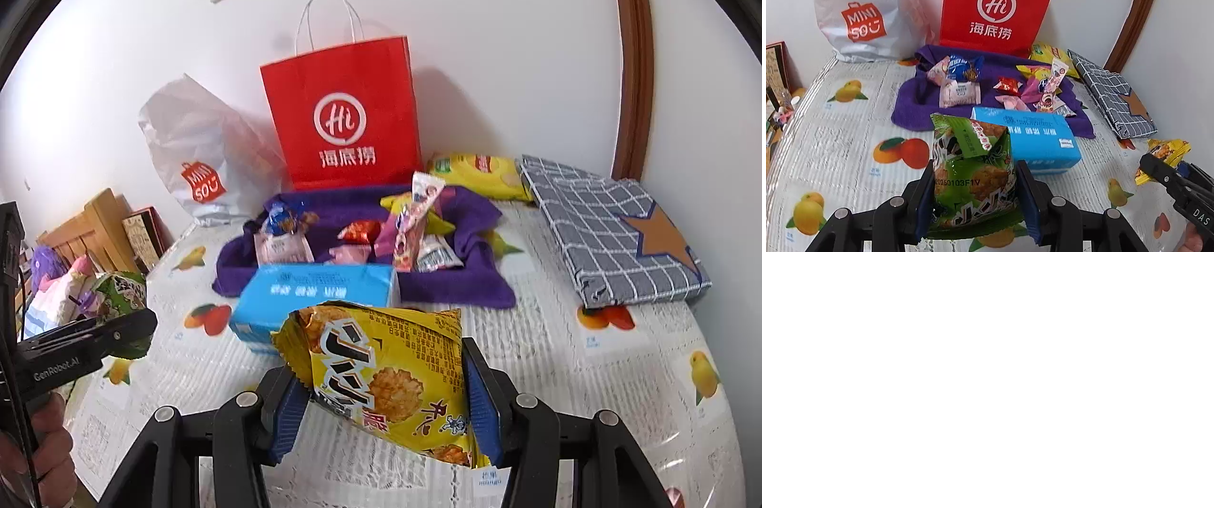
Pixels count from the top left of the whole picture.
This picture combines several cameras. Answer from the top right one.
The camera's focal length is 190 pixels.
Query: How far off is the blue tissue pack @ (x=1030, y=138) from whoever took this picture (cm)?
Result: 24.7 cm
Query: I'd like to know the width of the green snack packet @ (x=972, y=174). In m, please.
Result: 0.040 m
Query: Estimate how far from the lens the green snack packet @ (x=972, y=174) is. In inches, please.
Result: 3.3 in
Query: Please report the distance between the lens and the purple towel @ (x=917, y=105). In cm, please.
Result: 28.0 cm
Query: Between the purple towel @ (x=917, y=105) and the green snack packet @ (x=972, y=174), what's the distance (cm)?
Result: 21.7 cm
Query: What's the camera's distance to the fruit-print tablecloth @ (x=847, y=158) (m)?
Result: 0.229 m
